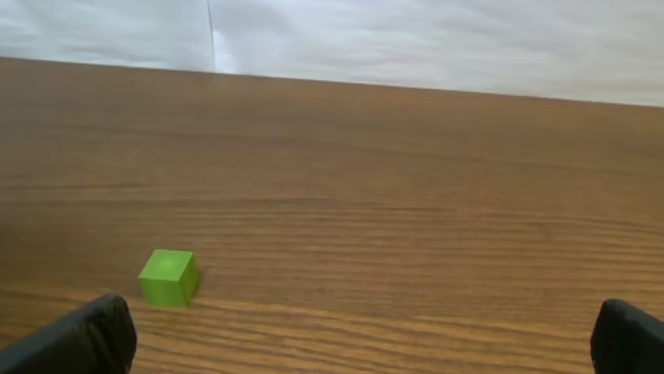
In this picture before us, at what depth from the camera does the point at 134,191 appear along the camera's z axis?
0.424 meters

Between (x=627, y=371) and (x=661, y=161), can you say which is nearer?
(x=627, y=371)

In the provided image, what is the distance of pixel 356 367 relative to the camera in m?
0.280

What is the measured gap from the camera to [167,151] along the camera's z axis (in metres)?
0.481

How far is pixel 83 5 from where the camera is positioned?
619mm

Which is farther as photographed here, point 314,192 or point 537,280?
point 314,192

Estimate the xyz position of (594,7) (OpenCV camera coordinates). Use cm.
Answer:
(31.5, -21.5, 53.8)

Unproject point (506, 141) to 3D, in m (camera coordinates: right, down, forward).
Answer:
(0.195, -0.051, 0.511)

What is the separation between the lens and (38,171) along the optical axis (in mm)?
448

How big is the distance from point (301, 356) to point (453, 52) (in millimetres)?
447

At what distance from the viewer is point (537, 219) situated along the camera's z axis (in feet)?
1.304

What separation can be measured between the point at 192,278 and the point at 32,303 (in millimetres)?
103

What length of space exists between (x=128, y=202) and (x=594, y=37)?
556mm

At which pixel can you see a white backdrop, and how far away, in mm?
(506, 3), 548 mm

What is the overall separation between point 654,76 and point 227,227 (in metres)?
0.562

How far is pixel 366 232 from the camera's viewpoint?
38.1 cm

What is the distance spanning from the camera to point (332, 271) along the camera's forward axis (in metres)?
0.345

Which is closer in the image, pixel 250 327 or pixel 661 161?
pixel 250 327
